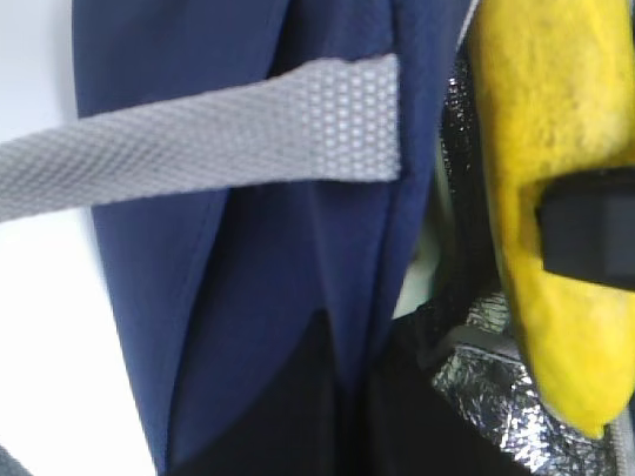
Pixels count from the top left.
**Of the banana at <557, 171> and the surface at <354, 340>, which lies nearer to the camera?**
surface at <354, 340>

**Can you tell how far the surface at <360, 205> is from the camera? In inches, please.**
4.2

**which is nearer, the surface at <600, 361> or the surface at <67, 301>**
surface at <600, 361>

